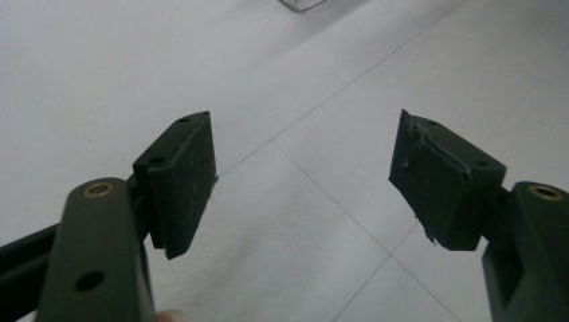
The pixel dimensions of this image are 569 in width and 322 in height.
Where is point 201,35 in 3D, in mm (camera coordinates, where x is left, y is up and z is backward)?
(62, 95, -220)

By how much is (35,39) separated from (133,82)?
0.085m

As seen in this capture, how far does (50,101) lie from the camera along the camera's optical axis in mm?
179

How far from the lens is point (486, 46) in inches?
9.19

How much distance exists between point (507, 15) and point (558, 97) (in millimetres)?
96

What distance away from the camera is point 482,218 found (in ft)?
0.265

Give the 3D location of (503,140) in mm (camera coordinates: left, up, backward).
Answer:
(-143, 13, -186)

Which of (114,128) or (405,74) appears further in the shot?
(405,74)

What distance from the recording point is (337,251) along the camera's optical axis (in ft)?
0.476

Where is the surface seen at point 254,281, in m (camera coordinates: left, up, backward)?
(0.013, -0.056, -0.135)

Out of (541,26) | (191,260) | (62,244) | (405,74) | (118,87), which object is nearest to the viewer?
(62,244)

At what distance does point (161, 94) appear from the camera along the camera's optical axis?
0.188 metres

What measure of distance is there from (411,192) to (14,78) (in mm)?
242

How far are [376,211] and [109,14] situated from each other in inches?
9.65

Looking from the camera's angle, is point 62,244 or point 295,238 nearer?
point 62,244

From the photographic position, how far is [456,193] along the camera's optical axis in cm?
8.0

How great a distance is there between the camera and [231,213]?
151mm

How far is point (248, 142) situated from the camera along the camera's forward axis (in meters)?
0.174

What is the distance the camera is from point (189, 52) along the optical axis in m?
0.209

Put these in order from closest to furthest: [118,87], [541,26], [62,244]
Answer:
[62,244] < [118,87] < [541,26]

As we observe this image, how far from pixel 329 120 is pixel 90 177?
14.1cm

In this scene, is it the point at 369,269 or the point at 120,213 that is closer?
the point at 120,213

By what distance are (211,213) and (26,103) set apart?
138 mm
